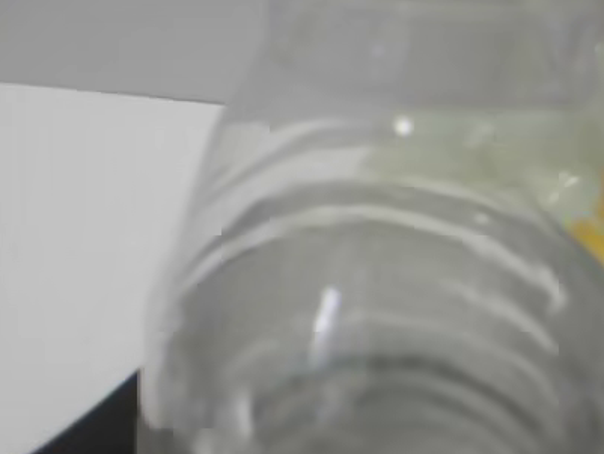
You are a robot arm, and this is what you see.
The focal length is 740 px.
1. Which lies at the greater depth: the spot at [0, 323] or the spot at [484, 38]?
the spot at [484, 38]
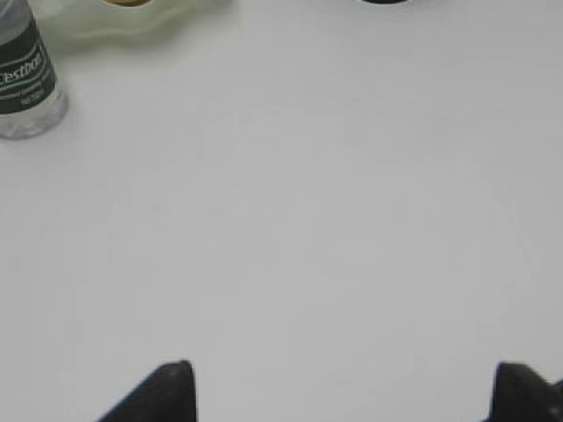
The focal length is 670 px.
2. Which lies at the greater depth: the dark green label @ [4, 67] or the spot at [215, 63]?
the spot at [215, 63]
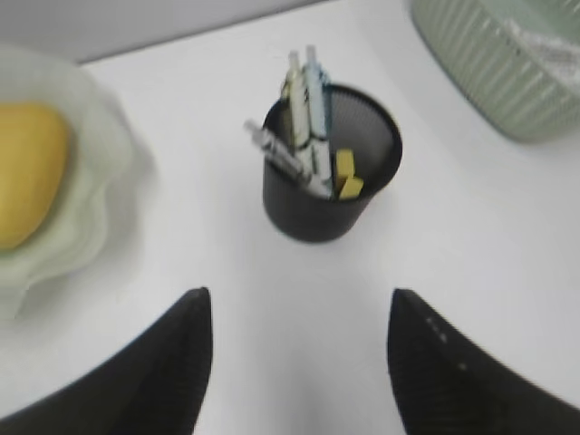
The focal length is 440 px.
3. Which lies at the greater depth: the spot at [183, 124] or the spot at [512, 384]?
the spot at [183, 124]
